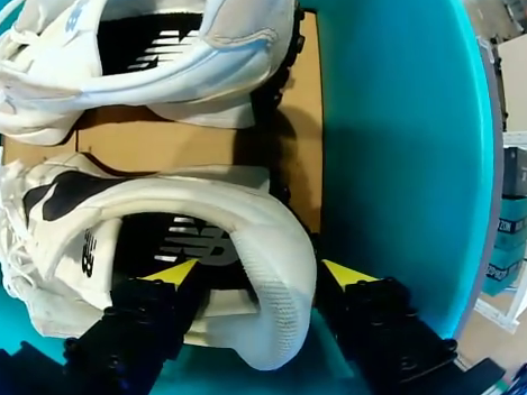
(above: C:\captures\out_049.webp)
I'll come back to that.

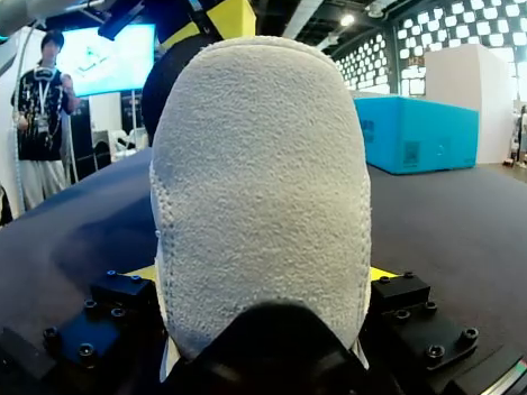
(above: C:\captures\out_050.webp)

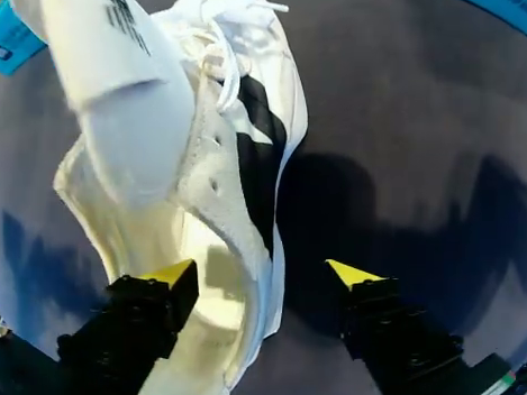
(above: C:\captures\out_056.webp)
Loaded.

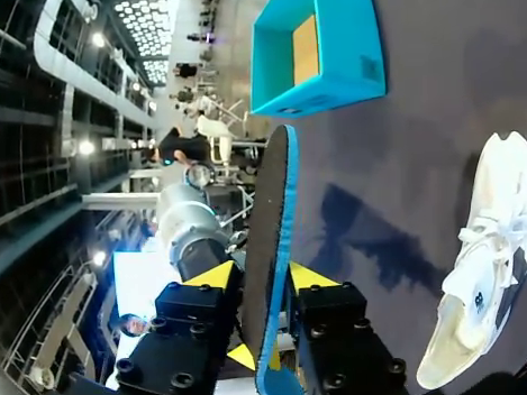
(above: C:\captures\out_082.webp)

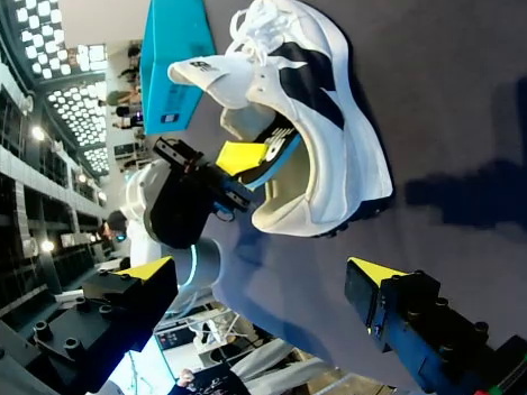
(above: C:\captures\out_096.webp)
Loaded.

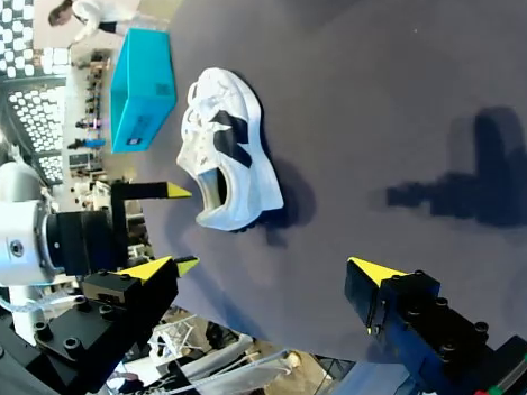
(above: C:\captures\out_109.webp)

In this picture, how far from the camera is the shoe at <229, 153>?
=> Looks like 32.5cm.
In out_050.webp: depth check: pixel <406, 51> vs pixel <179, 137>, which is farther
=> Pixel <406, 51> is the more distant one.
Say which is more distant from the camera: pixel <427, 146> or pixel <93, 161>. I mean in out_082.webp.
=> It would be pixel <93, 161>.
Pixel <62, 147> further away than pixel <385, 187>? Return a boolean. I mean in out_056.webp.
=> true
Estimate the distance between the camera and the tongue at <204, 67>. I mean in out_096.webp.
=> Around 15.8cm.
